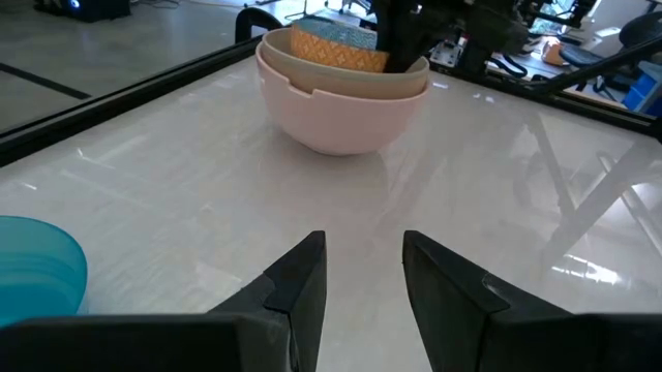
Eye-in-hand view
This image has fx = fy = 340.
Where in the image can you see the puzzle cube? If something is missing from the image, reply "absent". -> absent
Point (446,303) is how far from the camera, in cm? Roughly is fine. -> 7 cm.
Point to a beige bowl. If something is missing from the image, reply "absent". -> (403,81)
